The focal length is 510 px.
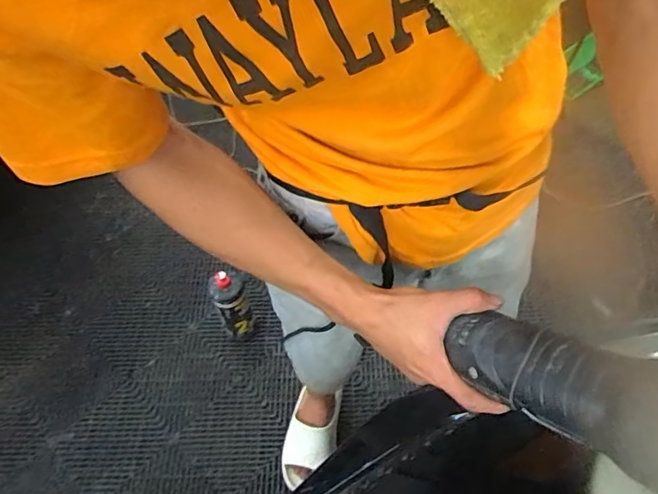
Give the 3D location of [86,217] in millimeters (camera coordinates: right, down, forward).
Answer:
(-667, -81, 1461)

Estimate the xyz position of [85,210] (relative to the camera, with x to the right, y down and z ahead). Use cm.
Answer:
(-67.9, -10.1, 147.8)

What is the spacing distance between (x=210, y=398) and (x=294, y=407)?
0.682ft

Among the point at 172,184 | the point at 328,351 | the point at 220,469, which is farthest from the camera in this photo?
the point at 220,469

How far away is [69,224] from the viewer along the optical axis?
1.455m

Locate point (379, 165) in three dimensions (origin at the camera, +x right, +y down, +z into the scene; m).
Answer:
(0.040, -0.064, 0.399)

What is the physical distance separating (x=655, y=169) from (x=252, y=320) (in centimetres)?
109.9

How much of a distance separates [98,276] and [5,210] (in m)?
0.280

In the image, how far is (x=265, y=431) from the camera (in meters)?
1.208

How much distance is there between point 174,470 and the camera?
1.177m

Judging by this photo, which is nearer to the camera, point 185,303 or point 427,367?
point 427,367

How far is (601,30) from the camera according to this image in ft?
1.027

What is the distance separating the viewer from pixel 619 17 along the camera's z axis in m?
0.294

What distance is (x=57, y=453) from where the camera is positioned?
3.901 ft

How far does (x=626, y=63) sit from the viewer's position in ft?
0.981

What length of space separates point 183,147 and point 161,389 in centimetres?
98.3

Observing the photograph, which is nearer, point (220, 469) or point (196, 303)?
point (220, 469)

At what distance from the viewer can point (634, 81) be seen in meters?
0.296

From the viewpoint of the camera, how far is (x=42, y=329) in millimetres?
1308

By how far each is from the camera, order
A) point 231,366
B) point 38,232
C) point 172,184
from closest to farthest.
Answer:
point 172,184
point 231,366
point 38,232

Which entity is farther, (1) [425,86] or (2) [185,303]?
(2) [185,303]

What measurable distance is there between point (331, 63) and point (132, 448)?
1159 mm

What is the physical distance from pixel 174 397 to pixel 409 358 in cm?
97.2
